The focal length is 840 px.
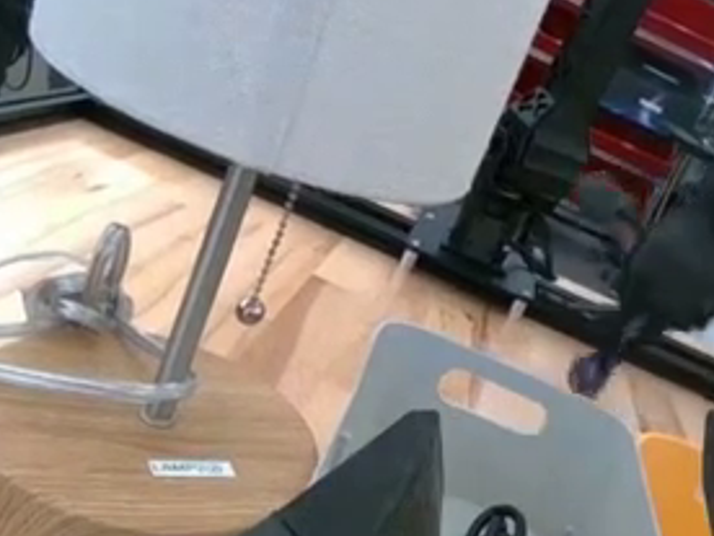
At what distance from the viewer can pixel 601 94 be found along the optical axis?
2.262ft

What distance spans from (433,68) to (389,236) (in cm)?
56.9

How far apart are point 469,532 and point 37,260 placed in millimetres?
301

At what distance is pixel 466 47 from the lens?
9.88 inches

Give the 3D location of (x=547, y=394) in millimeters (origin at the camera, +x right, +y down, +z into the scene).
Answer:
(102, 68, 435)

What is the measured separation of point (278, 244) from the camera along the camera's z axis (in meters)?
0.668

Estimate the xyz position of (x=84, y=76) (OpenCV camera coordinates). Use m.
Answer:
(-0.075, -0.054, 0.257)

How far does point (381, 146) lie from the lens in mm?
252

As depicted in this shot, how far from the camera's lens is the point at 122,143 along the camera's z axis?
789 mm

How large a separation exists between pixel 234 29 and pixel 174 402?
0.593 feet

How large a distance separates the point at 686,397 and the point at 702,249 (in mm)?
345

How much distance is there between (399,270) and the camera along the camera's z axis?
2.555 ft

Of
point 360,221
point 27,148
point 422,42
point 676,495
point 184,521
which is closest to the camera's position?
point 422,42

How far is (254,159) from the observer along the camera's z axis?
0.244 m

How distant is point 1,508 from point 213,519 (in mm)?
70

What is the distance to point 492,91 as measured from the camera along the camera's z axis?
0.270 metres

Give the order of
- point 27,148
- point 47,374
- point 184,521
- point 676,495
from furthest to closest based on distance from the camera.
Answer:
point 27,148 → point 676,495 → point 47,374 → point 184,521

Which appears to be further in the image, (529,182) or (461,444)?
(529,182)

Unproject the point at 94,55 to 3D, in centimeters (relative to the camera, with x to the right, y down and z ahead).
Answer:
(-7.2, -5.9, 25.4)

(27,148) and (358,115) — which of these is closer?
(358,115)

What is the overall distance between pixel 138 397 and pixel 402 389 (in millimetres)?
148

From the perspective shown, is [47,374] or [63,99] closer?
[47,374]

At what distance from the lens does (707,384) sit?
819 mm
